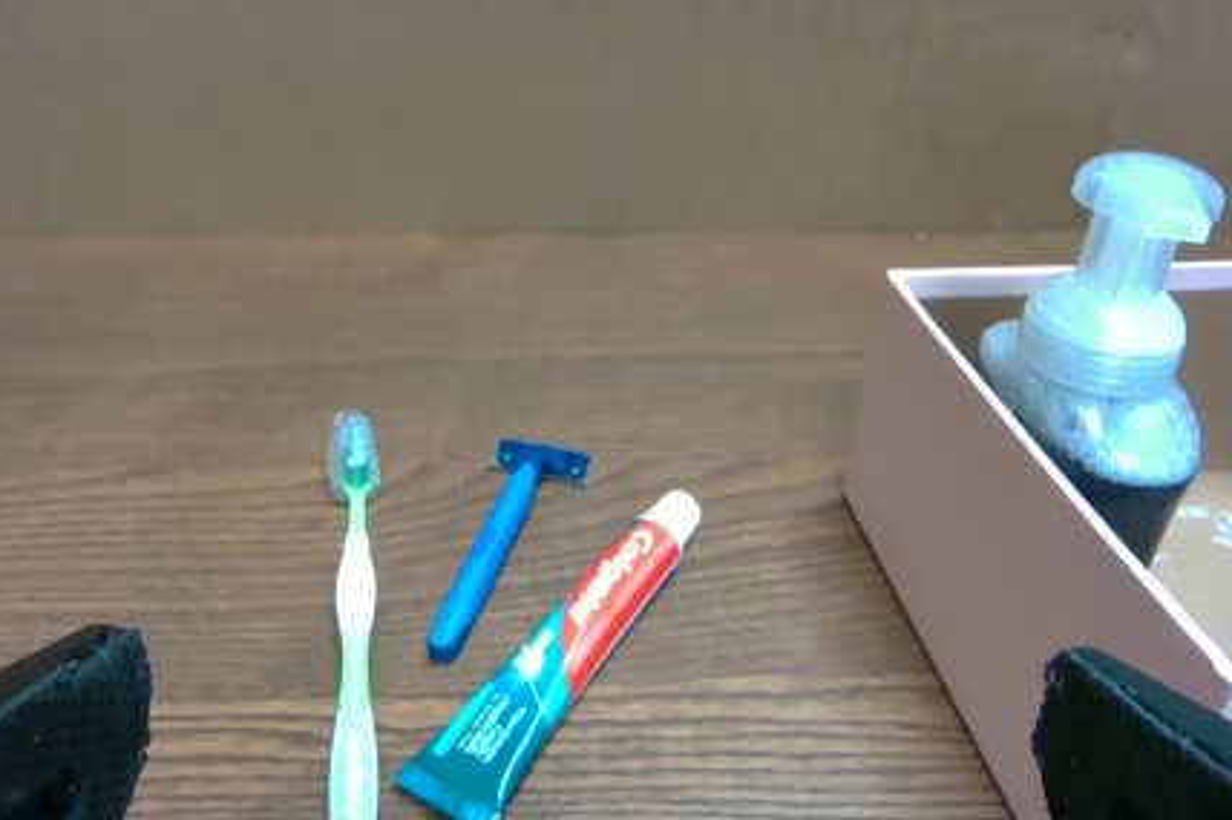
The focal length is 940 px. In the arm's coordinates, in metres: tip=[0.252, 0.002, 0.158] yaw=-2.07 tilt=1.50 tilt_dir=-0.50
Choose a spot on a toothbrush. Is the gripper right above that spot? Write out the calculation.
Toothbrush: pixel (352, 645)
Spot straight below the gripper: below the image
Offset right in the image ≈ -0.072 m
Offset up in the image ≈ 0.150 m
Image right, in the arm's axes = (cos(yaw), sin(yaw)) = (cos(-2.07), sin(-2.07)) = (-0.479, -0.878)
Image up, in the arm's axes = (-sin(yaw), cos(yaw)) = (0.878, -0.479)
Move = offset right × image right + offset up × image up = -0.072 × (-0.479, -0.878) + 0.150 × (0.878, -0.479) = (0.166, -0.009) m
Target = tip + move = (0.252, 0.002) + (0.166, -0.009) = (0.418, -0.007) m
Length of the move = √(0.166² + (-0.009)²) = 0.166 m
Lined up (within 0.02 m)? 0.166 ≥ 0.02, so no
